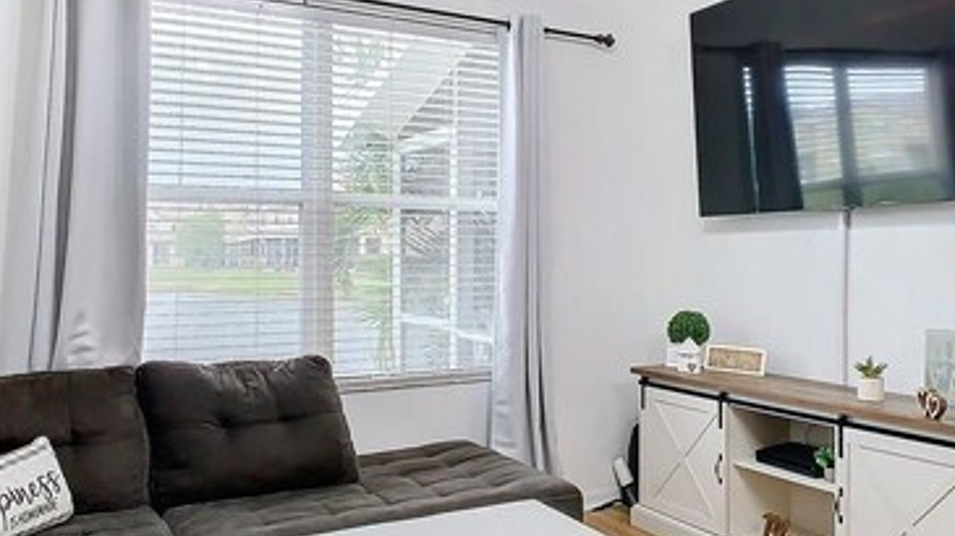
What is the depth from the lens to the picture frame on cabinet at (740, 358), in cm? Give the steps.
Edges: (706, 355), (767, 363)
Real size parallel to the image plane ≈ 26.5 cm
Apparent size = √((767 − 706)² + (363 − 355)²) = 62 px
Focal length ≈ 890 px
Depth = focal length × real size ÷ apparent size = 890 × 26.5 ÷ 62 = 380.4 cm
